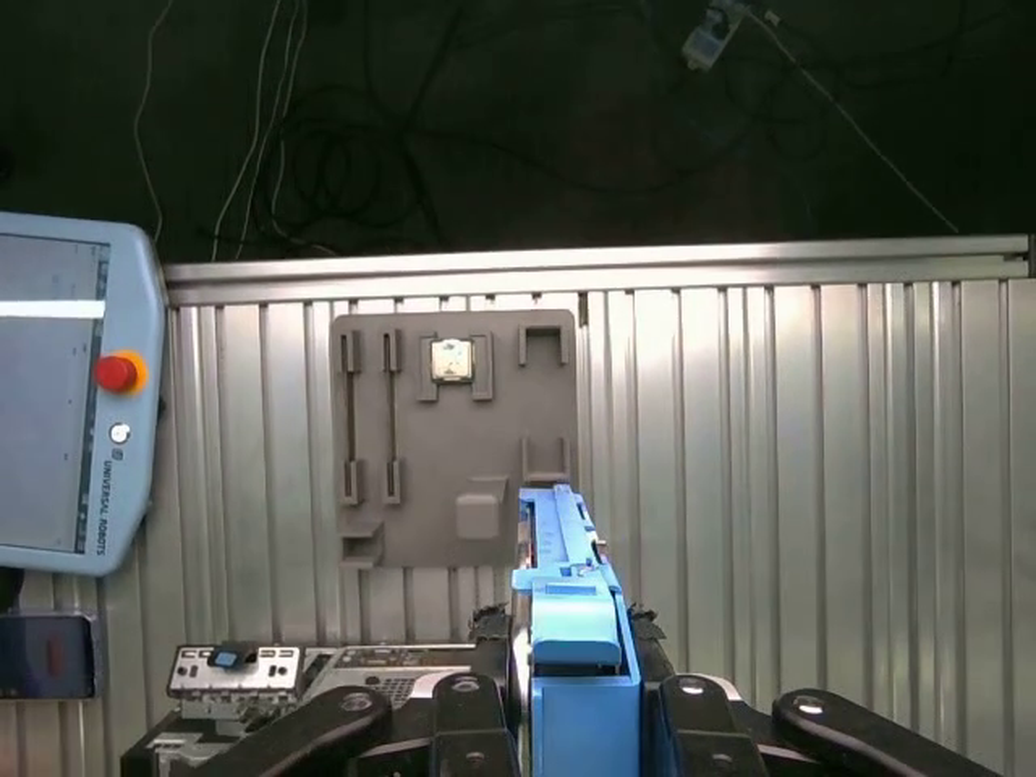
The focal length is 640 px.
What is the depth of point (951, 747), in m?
0.548
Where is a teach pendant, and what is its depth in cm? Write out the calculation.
Position in the image: (65, 405)
Edges: (83, 220), (83, 575)
Apparent size = 575 − 220 = 355 px
Physical size ≈ 29.5 cm
Distance from the camera = focal length × physical size / apparent size = 640 × 29.5 / 355 = 53.2 cm
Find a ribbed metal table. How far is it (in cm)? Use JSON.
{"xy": [810, 484], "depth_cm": 54.7}
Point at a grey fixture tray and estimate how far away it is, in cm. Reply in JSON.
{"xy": [486, 504], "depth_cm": 41.0}
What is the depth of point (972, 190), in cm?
134.1
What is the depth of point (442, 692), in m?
0.111
